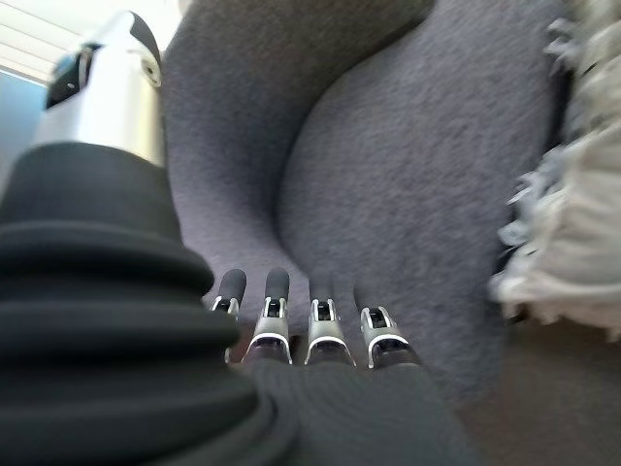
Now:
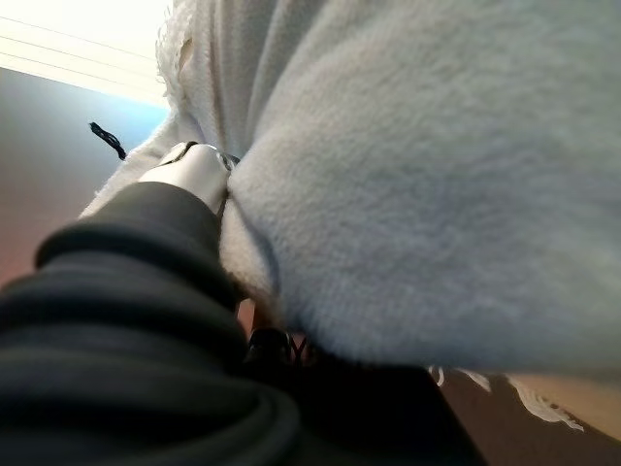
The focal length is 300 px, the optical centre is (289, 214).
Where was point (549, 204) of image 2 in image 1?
out of view
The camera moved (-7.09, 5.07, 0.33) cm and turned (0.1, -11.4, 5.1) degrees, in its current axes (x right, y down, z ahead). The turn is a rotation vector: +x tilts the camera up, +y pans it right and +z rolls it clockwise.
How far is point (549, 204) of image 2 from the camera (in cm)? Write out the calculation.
Same point in image 1: out of view, so can't triangulate
Depth ≈ 5.0 cm
